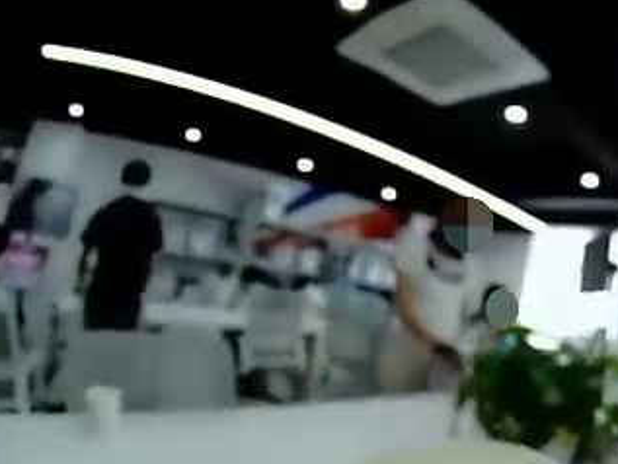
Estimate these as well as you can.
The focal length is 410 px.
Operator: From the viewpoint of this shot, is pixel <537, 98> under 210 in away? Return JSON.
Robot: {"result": true}
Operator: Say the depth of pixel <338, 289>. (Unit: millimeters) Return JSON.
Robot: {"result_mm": 5101}
